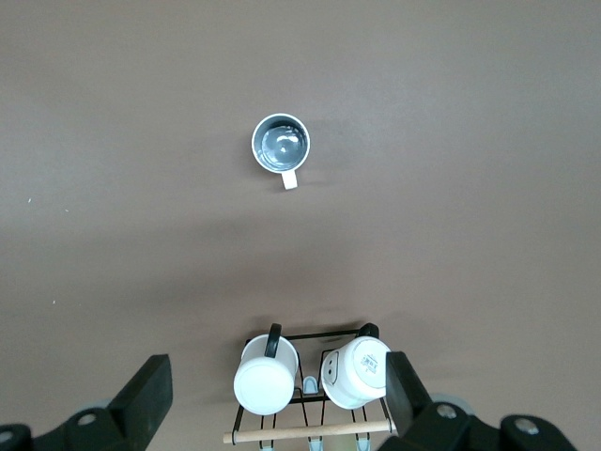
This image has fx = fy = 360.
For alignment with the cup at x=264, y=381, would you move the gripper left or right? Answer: Left.
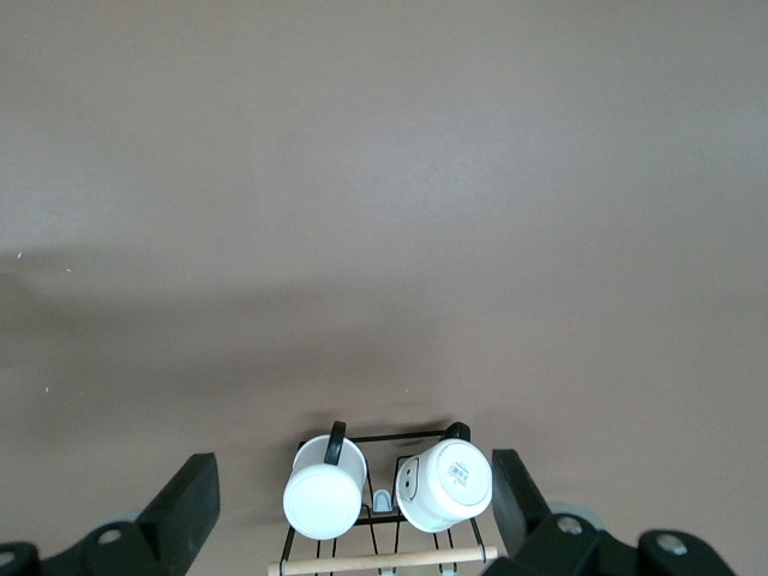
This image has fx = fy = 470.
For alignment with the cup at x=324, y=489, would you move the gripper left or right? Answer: Left.
